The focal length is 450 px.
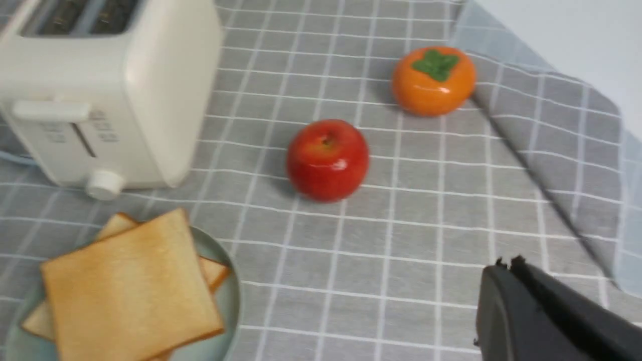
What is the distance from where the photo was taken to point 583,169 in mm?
459

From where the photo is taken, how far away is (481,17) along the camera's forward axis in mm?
610

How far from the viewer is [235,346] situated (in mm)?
381

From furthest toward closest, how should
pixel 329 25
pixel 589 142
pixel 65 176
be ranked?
pixel 329 25 → pixel 589 142 → pixel 65 176

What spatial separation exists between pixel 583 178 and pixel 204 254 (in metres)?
0.375

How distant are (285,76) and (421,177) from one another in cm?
21.9

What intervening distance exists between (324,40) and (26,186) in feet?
1.267

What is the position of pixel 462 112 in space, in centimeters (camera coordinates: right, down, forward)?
(15.1, -8.8, 52.3)

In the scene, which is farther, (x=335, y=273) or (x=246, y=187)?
(x=246, y=187)

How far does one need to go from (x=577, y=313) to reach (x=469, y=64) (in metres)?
0.449

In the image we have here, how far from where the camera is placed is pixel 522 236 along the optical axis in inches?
17.07

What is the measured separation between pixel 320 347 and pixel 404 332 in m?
0.072

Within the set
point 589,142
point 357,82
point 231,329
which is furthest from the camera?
point 357,82

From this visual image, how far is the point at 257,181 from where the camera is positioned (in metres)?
0.475

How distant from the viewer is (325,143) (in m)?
0.415

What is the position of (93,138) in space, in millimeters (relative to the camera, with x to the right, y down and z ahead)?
(-198, -42, 381)

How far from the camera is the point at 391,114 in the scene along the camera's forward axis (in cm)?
52.6

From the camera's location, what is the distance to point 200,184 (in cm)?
47.4

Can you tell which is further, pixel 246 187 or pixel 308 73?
pixel 308 73

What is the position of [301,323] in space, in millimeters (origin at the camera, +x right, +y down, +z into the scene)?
(-25, 115, 391)

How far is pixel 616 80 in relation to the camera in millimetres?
544

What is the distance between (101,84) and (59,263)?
15.1 cm
